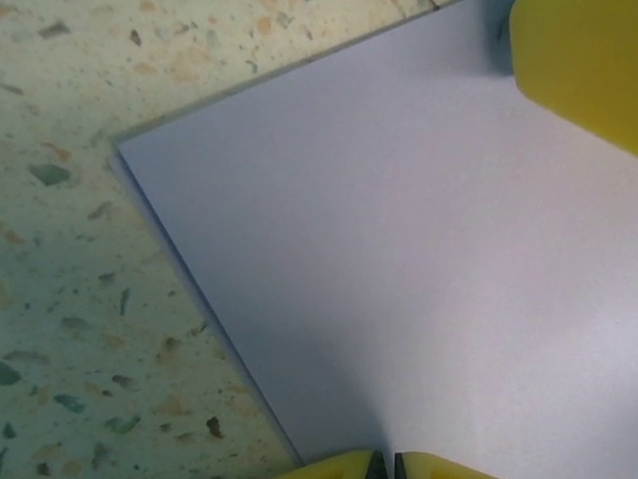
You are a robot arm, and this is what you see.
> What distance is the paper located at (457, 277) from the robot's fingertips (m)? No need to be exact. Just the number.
0.04
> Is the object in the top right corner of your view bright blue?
No, the object in the top right corner is yellow.
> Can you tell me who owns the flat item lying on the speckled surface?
I can't tell who owns it.
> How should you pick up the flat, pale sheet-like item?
Grip it gently by an edge or corner so it doesn't bend or crease.
